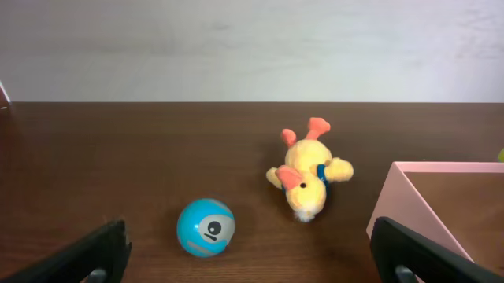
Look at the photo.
Query: Would pushing the yellow plush duck to the left, as seen from the camera, move it toward the blue ball?
Result: Yes.
Query: If I poke the right side of the blue ball, as seen in the image, does it move closer to the yellow plush duck?
Result: No.
